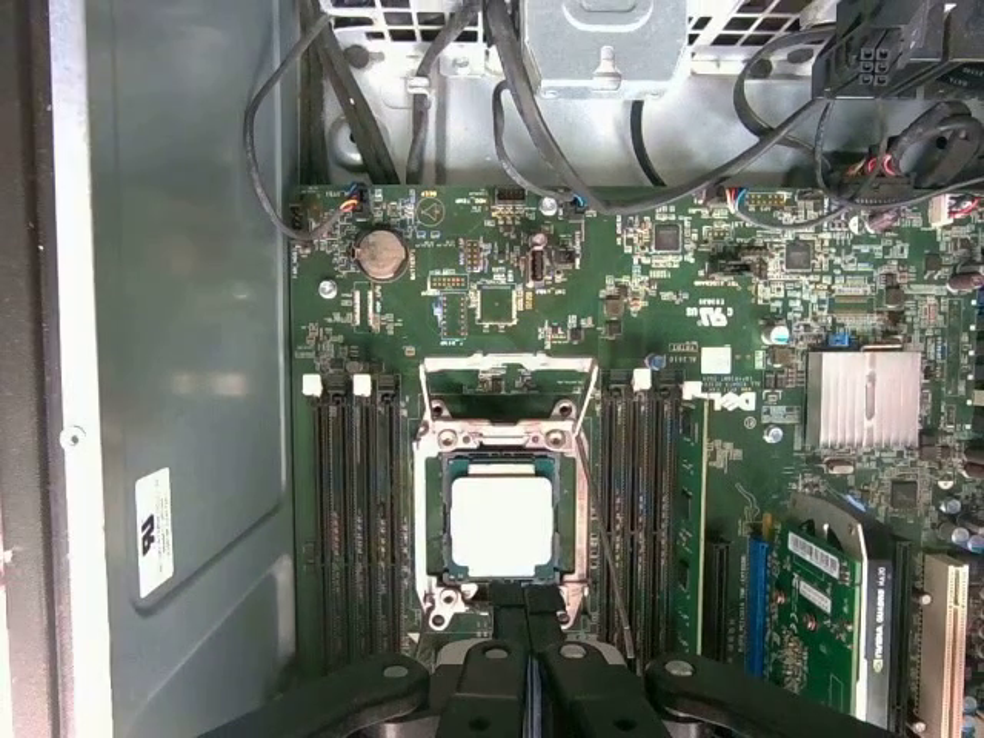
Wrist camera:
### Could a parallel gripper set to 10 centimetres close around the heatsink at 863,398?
yes

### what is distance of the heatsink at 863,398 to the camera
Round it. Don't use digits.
twenty-six centimetres

